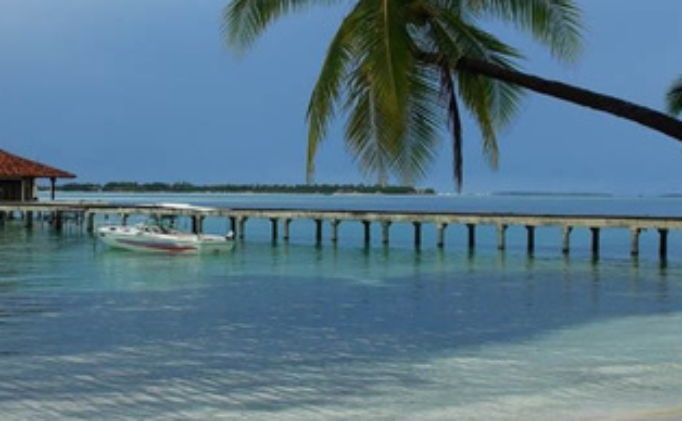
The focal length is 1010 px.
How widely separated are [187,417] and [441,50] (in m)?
7.13

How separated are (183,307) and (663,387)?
16.7 meters

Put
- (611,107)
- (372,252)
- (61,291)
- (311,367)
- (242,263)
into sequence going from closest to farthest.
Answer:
(611,107)
(311,367)
(61,291)
(242,263)
(372,252)

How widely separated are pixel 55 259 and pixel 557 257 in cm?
2733

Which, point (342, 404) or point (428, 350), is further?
point (428, 350)

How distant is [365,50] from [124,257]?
43.4 metres

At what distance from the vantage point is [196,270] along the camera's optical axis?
147ft

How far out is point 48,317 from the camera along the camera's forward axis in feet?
88.9

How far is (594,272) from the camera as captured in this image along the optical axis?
45428mm

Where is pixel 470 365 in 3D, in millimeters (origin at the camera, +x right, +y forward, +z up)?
(2488, 19993, -3000)

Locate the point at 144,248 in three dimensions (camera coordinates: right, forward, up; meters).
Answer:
(-10.27, 52.41, -1.98)

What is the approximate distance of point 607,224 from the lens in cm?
5242

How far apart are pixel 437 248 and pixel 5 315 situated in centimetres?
4059

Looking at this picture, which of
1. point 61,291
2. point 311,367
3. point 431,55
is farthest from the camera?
point 61,291

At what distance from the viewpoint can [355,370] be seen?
63.5ft

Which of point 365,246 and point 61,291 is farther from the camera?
point 365,246

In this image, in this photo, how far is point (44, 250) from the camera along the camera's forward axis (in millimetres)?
56300

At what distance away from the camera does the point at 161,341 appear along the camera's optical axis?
2315cm

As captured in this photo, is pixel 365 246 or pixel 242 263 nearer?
pixel 242 263

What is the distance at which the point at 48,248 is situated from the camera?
58.4m

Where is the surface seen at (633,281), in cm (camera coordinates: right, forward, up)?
(1152, 4104, -276)

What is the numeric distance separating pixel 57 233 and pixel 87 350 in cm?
5422

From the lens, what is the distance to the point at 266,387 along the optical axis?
1741 centimetres
